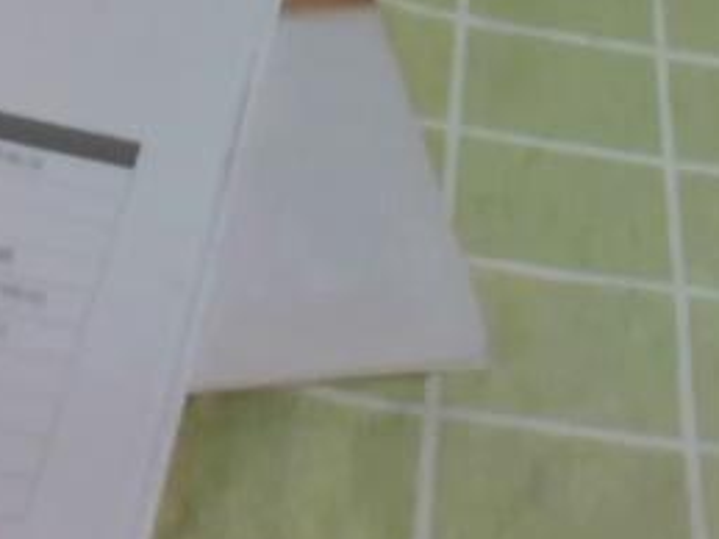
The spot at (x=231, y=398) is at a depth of 30.9 cm.
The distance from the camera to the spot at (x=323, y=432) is 30.7 cm.
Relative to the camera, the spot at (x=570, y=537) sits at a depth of 29.7 cm.
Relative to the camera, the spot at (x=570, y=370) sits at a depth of 32.4 cm.
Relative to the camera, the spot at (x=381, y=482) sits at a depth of 30.1 cm.
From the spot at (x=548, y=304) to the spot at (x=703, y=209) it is 5.0 cm.
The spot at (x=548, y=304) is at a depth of 33.5 cm.
